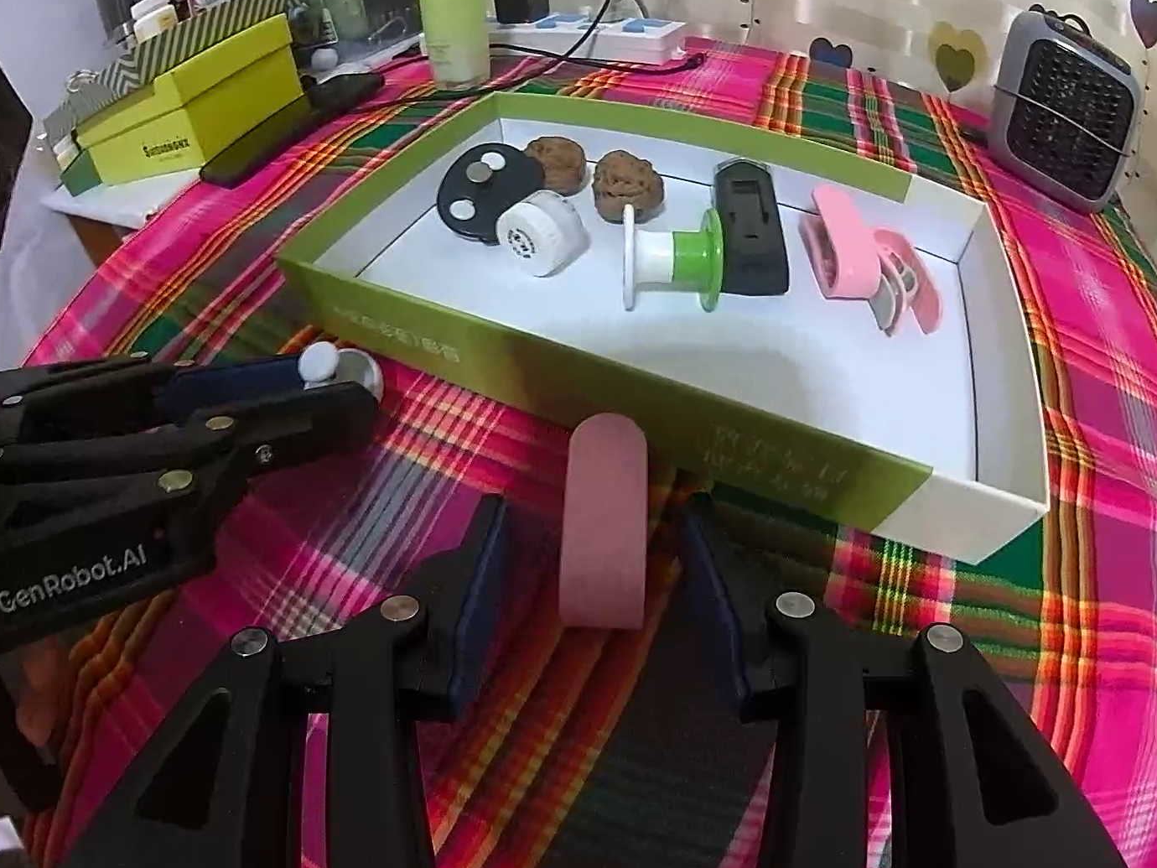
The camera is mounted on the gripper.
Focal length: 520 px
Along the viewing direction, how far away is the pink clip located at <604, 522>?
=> Maybe 4.1 inches.
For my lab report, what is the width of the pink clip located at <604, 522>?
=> I'd put it at 0.7 inches.
